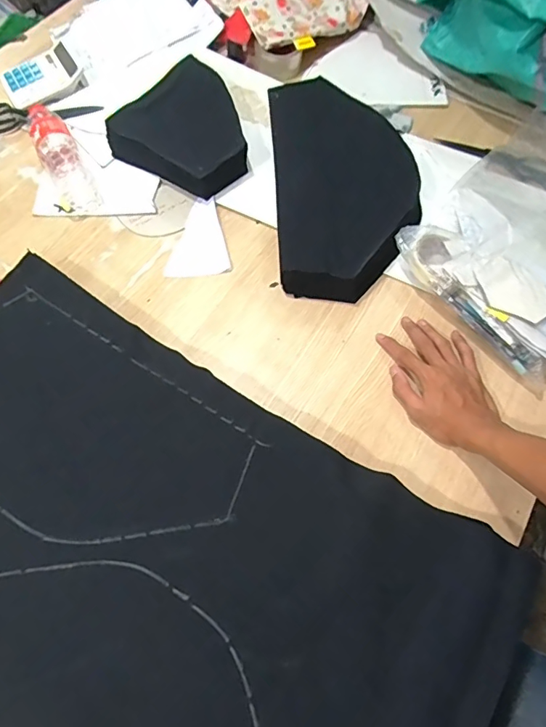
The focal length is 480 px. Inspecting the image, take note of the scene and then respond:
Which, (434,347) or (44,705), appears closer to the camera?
(44,705)

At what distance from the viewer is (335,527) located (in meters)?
0.519

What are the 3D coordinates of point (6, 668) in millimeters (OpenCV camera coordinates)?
(-259, 297, 463)

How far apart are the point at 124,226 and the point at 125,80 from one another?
0.360 meters

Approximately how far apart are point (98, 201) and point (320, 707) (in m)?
0.758

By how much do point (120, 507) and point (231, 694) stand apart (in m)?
0.216

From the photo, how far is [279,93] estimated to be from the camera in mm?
815

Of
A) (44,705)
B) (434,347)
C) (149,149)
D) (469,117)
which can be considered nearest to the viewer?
(44,705)

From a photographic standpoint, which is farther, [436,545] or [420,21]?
[420,21]

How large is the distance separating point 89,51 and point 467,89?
2.417 ft

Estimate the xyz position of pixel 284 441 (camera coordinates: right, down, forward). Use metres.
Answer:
(0.013, 0.092, 0.558)

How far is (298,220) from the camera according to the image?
27.62 inches

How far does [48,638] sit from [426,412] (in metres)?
0.491

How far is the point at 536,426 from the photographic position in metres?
0.624

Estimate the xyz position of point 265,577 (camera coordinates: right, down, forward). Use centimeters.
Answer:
(-0.8, 22.3, 49.3)

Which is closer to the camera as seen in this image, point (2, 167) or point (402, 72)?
point (2, 167)

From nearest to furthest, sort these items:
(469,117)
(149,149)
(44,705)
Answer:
(44,705) → (149,149) → (469,117)

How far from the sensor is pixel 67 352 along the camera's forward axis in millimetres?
604

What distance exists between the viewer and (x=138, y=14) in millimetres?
949

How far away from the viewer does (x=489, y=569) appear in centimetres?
50.2

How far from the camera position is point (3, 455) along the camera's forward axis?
0.545 meters

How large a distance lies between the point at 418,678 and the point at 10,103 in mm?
1095

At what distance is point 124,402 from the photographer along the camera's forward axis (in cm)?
57.1
